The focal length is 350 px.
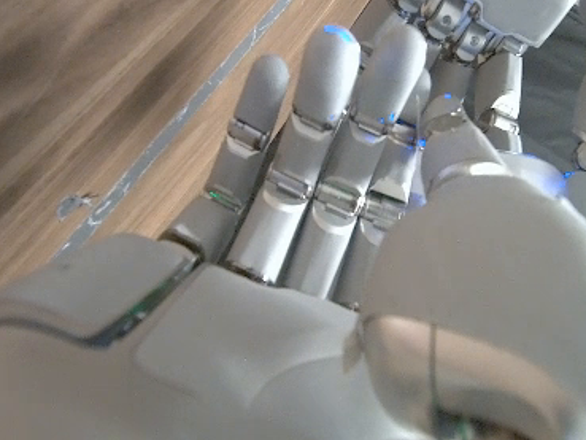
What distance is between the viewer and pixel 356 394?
0.061 m

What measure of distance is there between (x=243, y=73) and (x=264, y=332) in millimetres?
299

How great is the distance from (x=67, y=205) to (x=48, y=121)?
56 mm

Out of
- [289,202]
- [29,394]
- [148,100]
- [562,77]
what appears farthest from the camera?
[562,77]

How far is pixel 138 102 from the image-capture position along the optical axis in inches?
8.33

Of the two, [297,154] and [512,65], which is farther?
[512,65]

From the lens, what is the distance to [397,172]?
4.78 inches

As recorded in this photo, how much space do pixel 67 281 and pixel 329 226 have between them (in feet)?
0.232

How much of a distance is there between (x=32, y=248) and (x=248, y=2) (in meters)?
0.202

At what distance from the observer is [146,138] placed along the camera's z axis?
241 mm

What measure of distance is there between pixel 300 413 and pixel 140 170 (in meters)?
0.231

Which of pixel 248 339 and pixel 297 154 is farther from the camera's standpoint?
pixel 297 154

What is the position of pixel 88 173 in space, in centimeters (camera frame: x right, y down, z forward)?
(-11.1, -2.4, 20.7)

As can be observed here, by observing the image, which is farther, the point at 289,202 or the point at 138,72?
the point at 138,72

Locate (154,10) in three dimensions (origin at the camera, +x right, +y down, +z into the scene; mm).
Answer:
(-68, -97, 182)

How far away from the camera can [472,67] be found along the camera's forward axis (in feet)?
0.648

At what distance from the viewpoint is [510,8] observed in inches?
6.71

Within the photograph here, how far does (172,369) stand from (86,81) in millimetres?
154

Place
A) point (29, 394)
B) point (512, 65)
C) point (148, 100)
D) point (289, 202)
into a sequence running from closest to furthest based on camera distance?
point (29, 394) < point (289, 202) < point (512, 65) < point (148, 100)

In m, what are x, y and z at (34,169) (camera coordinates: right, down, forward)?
(-0.114, -0.021, 0.171)

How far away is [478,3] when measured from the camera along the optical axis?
0.173 metres

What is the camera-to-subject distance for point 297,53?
0.447m

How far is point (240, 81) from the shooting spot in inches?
13.05
